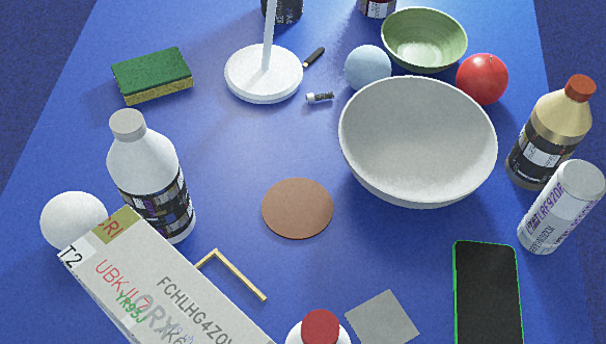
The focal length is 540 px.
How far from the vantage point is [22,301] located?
606mm

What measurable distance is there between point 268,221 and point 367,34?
369 mm

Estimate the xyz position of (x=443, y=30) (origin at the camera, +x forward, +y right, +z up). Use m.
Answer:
(0.834, 0.218, 0.219)

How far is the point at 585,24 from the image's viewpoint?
2.31 metres

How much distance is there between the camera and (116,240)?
0.41m

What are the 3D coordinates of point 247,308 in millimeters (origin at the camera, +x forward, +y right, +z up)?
(601, -61, -150)

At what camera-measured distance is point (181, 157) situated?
71.7 centimetres

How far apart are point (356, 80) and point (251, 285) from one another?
31.5cm

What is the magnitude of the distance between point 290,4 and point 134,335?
1.940ft

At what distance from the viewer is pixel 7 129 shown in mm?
1926

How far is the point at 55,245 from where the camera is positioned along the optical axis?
604 millimetres

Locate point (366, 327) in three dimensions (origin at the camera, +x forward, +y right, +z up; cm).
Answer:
(58.6, 7.0, -17.1)

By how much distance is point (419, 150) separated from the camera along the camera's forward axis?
0.72 metres

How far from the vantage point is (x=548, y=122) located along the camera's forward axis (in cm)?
60.4

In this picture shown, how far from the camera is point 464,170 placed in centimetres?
68.5

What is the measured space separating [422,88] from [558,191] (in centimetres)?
24.2
